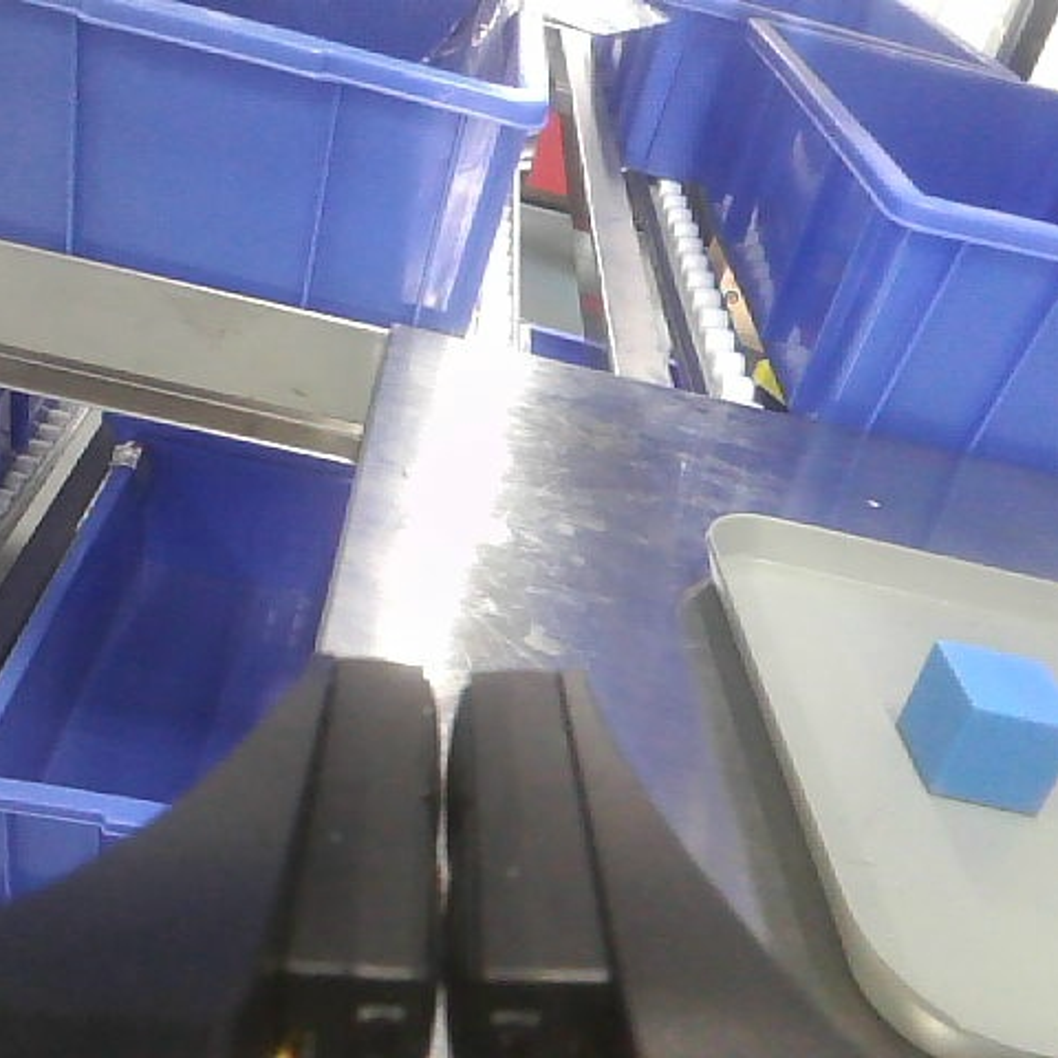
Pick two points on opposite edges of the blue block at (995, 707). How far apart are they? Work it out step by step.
Real size ≈ 4.5 cm
Edge pixels: (973, 800), (1009, 655)
Size in pixels = √((1009 − 973)² + (800 − 655)²) = 149 px
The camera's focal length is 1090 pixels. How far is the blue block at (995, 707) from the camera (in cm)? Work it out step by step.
Distance = focal length × real size ÷ size in pixels = 1090 × 4.5 ÷ 149 = 32.9 cm
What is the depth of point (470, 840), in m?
0.088
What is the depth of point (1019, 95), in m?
0.930
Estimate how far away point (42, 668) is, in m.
0.866
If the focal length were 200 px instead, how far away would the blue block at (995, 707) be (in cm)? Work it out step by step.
Distance = focal length × real size ÷ size in pixels = 200 × 4.5 ÷ 149 = 6.0 cm
